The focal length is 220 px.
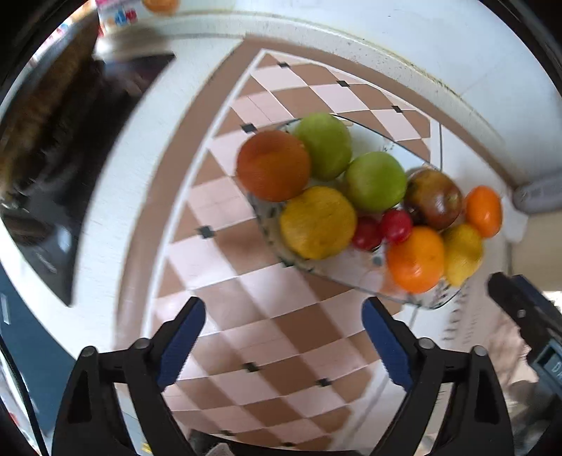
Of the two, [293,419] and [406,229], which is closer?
[406,229]

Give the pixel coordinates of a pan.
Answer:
(46, 147)

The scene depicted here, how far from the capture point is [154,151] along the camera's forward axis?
20.1cm

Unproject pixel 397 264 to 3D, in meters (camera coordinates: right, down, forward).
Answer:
(0.102, 0.024, 0.171)

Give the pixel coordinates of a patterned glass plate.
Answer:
[355, 277]

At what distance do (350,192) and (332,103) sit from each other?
0.136 meters

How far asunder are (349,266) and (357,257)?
14 mm

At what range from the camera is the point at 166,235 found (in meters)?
0.197

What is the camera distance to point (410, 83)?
0.219m

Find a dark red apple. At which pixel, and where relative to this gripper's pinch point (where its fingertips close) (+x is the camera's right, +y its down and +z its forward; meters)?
(434, 198), offset (0.139, -0.071, 0.029)

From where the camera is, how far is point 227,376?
191 mm

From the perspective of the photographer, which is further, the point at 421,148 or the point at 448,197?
the point at 421,148

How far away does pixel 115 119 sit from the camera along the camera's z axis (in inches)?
7.72

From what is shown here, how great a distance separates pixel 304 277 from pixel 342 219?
0.077 m

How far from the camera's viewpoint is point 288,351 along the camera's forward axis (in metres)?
0.198

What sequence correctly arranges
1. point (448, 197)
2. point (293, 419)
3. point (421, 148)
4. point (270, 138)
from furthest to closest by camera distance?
point (421, 148)
point (293, 419)
point (448, 197)
point (270, 138)

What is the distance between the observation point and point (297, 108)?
216 mm

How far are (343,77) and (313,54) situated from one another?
0.194ft

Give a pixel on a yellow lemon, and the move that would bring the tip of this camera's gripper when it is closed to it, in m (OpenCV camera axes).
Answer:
(318, 223), offset (0.026, -0.045, 0.019)

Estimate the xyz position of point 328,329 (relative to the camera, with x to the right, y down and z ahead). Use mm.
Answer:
(47, 93, 202)

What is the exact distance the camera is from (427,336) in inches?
8.28
